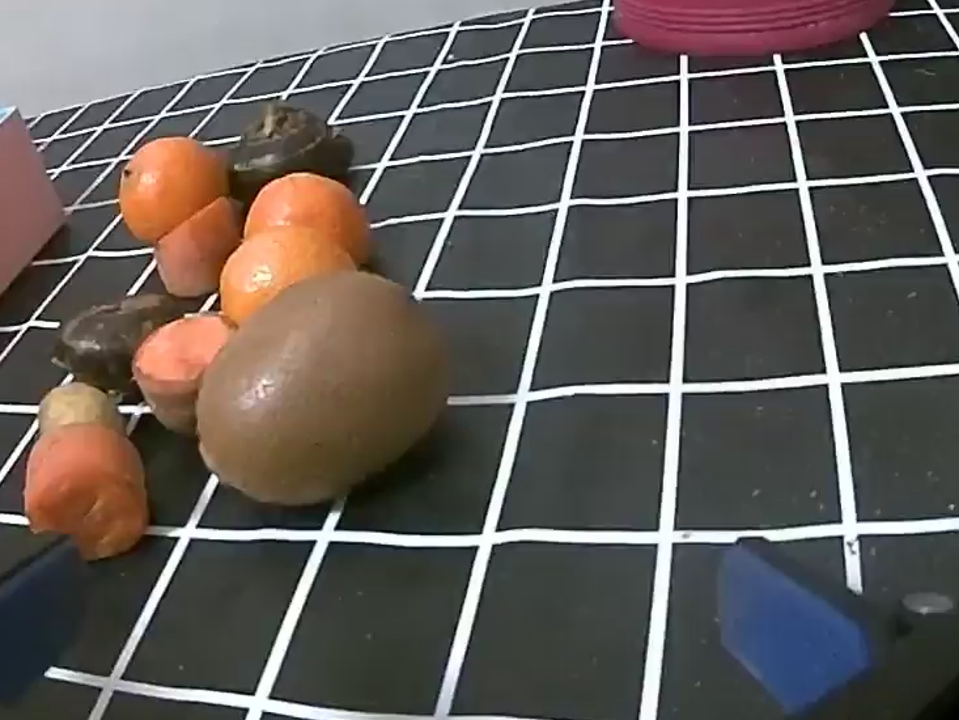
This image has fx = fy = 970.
The kiwi at pixel (x=330, y=384): how wide?
around 60 millimetres
Compute the depth of the kiwi at pixel (x=330, y=384) in camera coordinates.
around 208 millimetres
